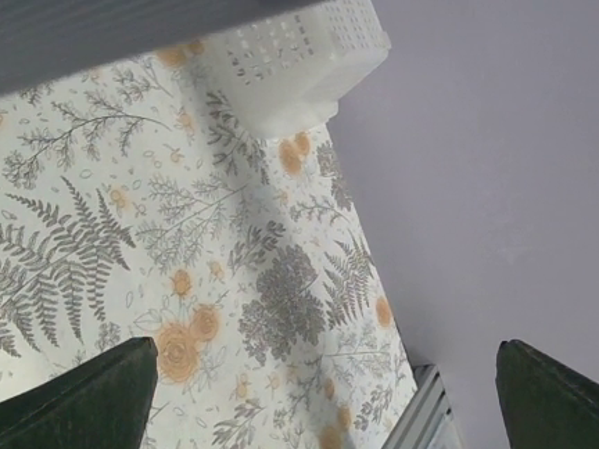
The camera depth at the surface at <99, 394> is 114 mm.
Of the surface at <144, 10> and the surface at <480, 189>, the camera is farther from the surface at <480, 189>.
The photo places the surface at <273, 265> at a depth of 585 mm.
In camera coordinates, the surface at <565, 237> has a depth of 726 mm.
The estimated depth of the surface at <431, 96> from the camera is 752 mm.
